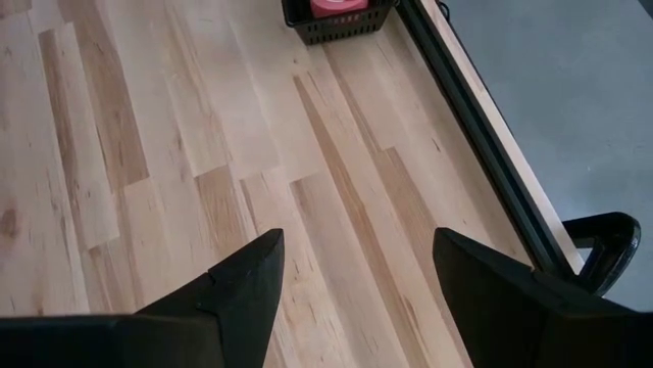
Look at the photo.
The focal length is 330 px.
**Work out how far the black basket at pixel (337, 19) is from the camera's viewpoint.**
The camera is 0.330 meters from the black basket at pixel (337, 19).

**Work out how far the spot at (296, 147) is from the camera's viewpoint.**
The camera is 0.344 meters from the spot at (296, 147).

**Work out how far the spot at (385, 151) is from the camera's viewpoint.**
The camera is 0.338 meters from the spot at (385, 151).

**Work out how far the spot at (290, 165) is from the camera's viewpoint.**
The camera is 0.340 meters from the spot at (290, 165).

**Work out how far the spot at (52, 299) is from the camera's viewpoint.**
The camera is 0.320 meters from the spot at (52, 299).

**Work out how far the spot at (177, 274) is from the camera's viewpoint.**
The camera is 0.319 meters from the spot at (177, 274).

